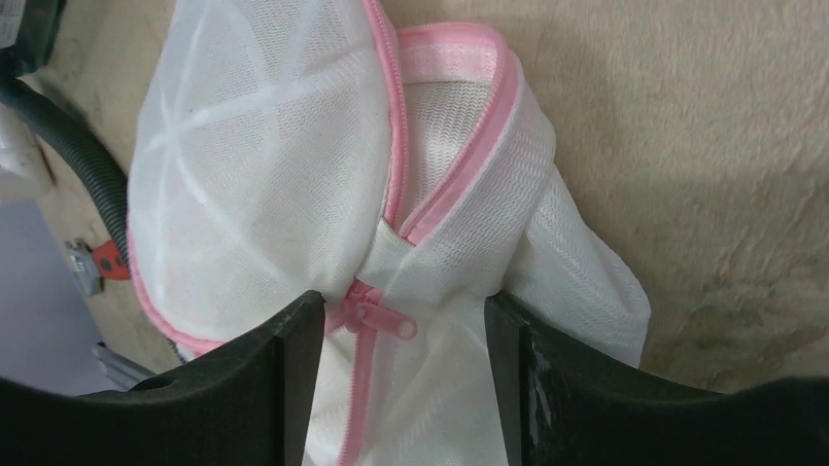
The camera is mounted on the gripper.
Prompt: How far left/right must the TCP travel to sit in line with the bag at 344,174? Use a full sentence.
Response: The left-right offset of the bag at 344,174 with respect to the end effector is 0.016 meters left.

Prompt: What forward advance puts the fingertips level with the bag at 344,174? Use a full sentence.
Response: Along the tool axis, the bag at 344,174 sits beyond the tool tip by 0.014 meters.

